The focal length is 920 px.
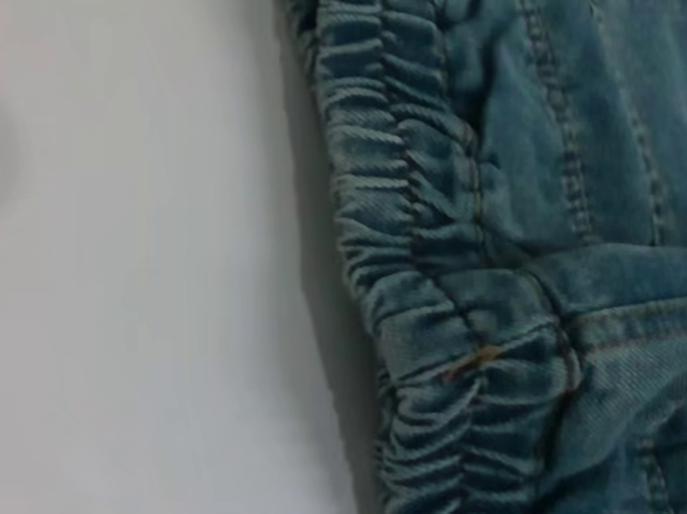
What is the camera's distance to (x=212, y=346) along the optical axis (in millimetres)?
197

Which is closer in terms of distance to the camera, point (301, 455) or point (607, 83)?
point (301, 455)

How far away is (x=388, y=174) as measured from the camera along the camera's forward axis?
0.226 metres

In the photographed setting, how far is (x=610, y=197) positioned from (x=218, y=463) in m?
0.155

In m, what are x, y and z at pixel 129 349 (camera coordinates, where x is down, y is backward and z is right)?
(0.019, -0.184, -0.043)

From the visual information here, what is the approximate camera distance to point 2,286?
17.2 cm

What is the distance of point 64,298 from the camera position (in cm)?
17.9

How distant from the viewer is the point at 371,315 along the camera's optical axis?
210mm

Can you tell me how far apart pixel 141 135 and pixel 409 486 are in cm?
9.7

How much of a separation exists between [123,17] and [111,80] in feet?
0.055

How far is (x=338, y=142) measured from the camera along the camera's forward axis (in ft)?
0.734

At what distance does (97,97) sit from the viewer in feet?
0.646

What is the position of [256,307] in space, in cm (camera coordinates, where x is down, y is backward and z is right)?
(1.1, -20.8, -2.0)

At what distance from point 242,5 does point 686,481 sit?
171 millimetres

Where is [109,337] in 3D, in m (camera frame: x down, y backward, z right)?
(0.016, -0.183, -0.046)

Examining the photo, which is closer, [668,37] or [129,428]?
[129,428]

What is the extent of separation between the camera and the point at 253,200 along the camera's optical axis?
0.216 metres

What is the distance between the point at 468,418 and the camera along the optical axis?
206 mm

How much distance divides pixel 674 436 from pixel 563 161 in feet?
0.275
